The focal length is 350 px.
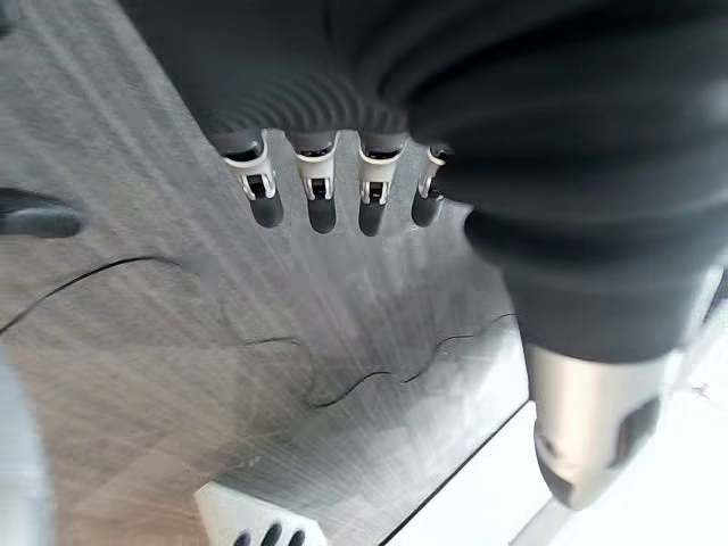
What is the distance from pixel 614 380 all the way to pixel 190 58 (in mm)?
106

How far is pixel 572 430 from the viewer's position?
68 millimetres

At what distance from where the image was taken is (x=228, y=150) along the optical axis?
4.68 inches

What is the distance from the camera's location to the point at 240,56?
66 mm

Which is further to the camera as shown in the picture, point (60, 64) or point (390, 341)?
point (390, 341)

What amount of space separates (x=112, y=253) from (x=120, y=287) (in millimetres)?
77

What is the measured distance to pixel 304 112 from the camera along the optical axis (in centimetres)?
8.2

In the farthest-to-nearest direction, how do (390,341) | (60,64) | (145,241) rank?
1. (390,341)
2. (145,241)
3. (60,64)

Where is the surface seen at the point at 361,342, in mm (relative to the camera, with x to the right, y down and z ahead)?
(-35, 159, 1149)

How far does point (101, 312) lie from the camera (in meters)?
0.70

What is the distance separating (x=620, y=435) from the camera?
8.4cm

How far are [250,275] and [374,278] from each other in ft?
1.19

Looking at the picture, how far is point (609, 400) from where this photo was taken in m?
0.08

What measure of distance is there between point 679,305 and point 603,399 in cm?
4.1

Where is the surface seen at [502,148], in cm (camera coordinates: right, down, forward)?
(2.1, -2.4, 5.8)

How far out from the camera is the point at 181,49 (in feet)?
0.21

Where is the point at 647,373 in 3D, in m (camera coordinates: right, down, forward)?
(0.056, 0.016, 0.073)

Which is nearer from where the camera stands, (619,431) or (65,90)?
(619,431)

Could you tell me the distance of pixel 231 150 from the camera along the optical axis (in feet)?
0.39

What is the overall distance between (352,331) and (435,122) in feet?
3.44

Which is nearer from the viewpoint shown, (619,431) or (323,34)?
(323,34)

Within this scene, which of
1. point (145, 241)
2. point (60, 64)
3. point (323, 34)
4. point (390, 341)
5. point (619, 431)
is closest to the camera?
point (323, 34)

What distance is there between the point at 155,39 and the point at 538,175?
7.0cm
